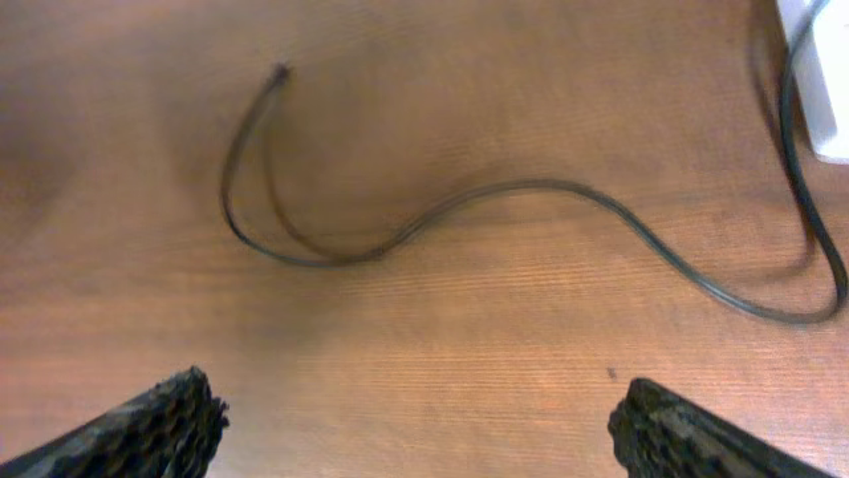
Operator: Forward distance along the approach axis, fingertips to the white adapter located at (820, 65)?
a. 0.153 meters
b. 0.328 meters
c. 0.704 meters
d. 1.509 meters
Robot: a
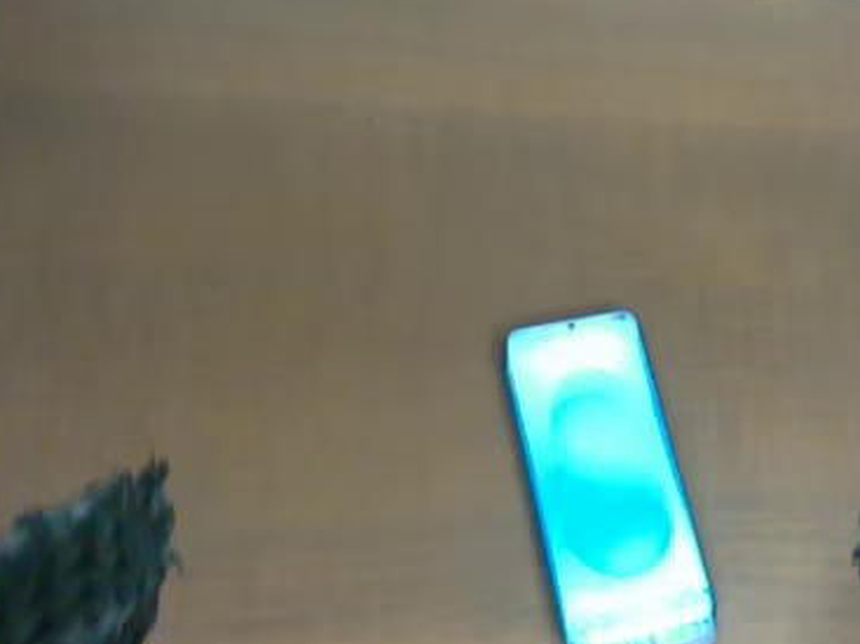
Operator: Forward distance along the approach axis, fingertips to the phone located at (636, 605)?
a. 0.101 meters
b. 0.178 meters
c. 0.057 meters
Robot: b
